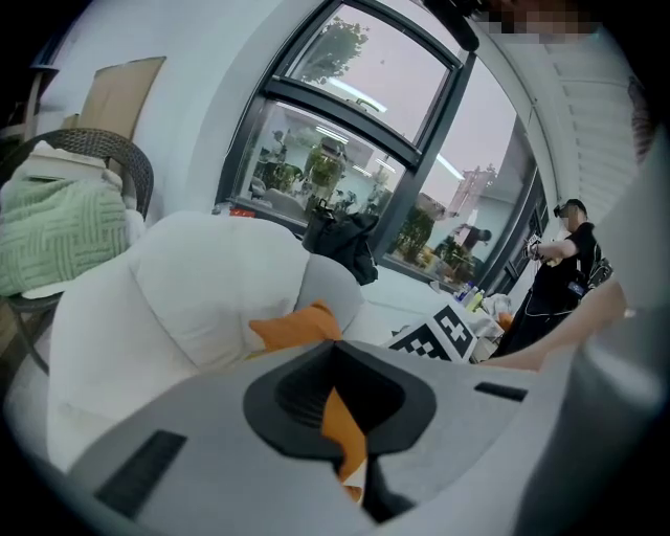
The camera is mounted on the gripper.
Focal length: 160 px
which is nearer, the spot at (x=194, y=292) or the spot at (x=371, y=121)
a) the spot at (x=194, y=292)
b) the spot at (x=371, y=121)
a) the spot at (x=194, y=292)

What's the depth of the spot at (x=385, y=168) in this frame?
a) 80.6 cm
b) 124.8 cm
a) 80.6 cm

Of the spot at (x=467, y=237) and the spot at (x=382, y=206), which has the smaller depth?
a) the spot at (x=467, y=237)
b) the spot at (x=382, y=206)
b) the spot at (x=382, y=206)

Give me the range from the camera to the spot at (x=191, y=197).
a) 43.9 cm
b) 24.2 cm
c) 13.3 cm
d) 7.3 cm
a) 43.9 cm

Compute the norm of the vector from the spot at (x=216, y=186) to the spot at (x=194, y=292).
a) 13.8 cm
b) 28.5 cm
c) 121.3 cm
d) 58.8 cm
d) 58.8 cm

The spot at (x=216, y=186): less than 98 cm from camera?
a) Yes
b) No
a) Yes

